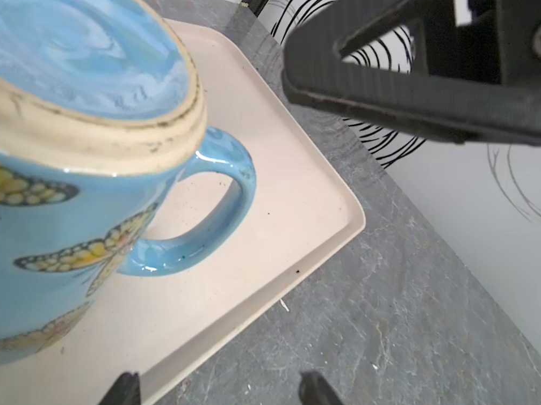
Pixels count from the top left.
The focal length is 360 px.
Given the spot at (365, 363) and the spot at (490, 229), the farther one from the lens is the spot at (490, 229).
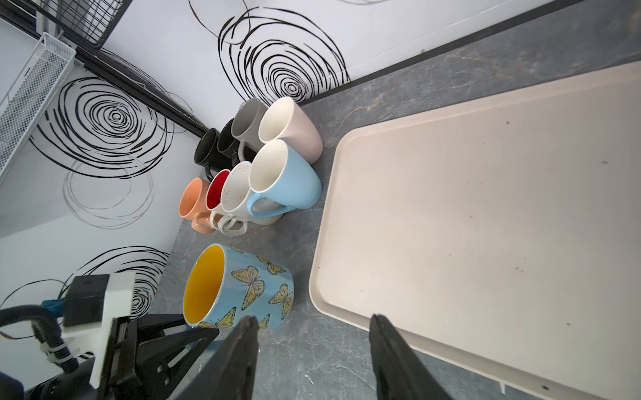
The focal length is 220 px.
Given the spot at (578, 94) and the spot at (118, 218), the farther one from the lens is the spot at (118, 218).
